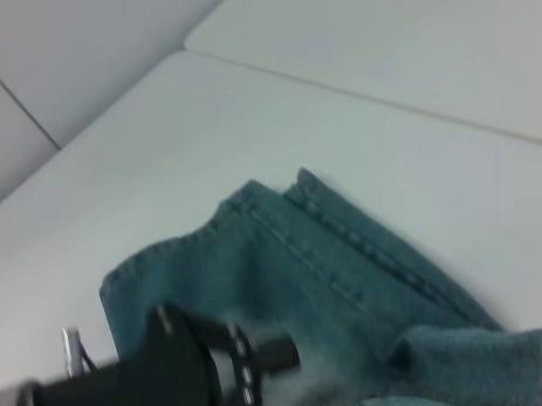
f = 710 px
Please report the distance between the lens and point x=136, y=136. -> 0.788 m
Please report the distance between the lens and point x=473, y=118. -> 0.548 m
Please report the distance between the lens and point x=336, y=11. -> 0.768 m
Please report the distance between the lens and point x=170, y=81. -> 0.842 m
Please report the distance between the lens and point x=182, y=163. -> 0.708 m
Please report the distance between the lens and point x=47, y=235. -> 0.732 m
